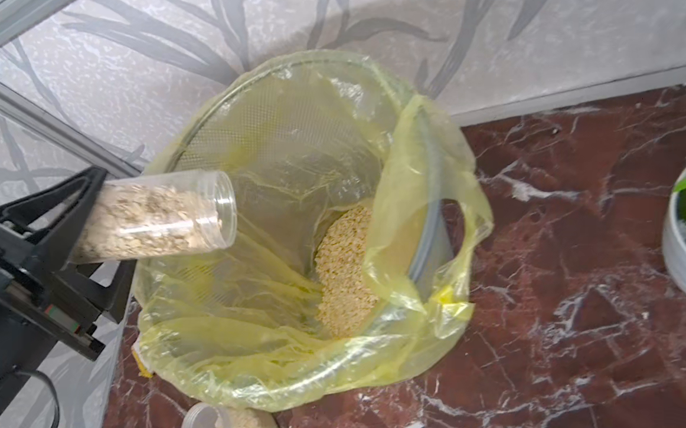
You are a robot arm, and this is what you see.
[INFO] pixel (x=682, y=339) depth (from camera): 0.42 metres
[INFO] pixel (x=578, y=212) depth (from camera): 0.49 metres
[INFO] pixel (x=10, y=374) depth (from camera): 0.20 metres
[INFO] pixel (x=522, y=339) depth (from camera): 0.46 metres
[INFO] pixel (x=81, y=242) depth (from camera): 0.25 metres
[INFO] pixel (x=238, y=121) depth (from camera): 0.39 metres
